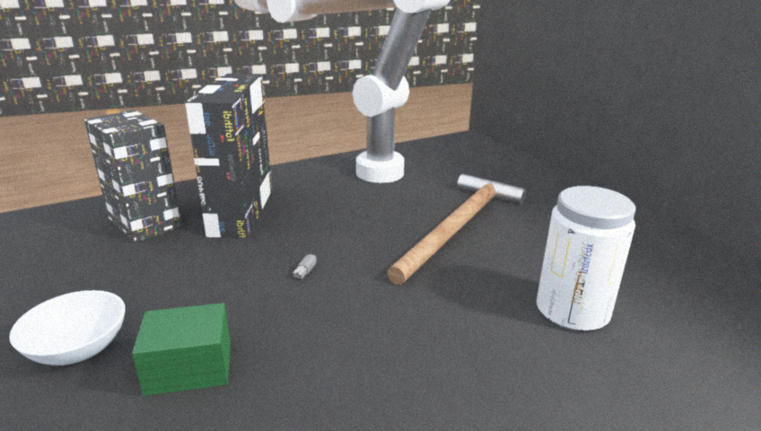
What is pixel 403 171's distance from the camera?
3.150 ft

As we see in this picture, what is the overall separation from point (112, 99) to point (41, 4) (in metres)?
0.64

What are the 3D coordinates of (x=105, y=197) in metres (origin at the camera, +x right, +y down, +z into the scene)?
(-0.400, -0.025, 0.776)

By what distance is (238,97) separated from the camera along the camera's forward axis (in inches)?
27.39

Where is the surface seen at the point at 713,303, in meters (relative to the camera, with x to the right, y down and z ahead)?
(0.397, 0.104, 0.634)

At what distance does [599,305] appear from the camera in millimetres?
564

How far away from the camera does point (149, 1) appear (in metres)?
3.30

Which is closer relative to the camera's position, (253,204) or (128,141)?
(128,141)

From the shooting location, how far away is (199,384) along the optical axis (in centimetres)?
50.0

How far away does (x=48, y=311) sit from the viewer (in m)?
0.56

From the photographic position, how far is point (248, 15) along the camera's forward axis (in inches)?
138.74

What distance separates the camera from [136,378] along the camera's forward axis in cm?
51.3

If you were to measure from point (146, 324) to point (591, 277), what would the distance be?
44.2 cm

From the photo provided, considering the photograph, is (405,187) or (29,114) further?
(29,114)

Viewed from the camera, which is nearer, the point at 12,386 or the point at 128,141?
the point at 12,386

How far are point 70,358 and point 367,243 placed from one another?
1.247 feet

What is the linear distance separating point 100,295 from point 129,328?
4.7 centimetres
